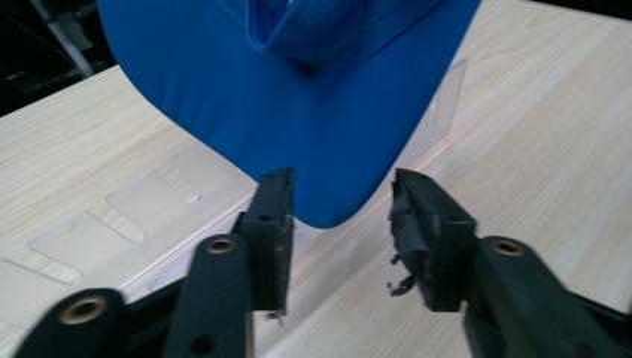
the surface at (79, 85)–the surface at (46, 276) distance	12 inches
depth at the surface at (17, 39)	50 inches
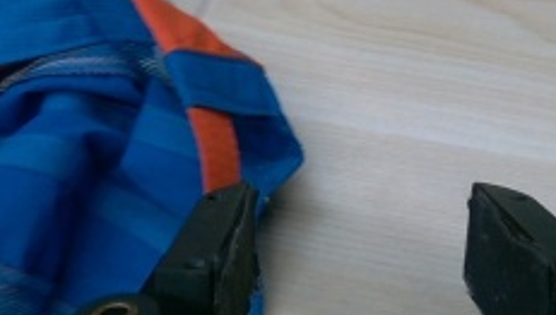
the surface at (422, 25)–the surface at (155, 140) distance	5 inches
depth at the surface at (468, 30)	8 inches
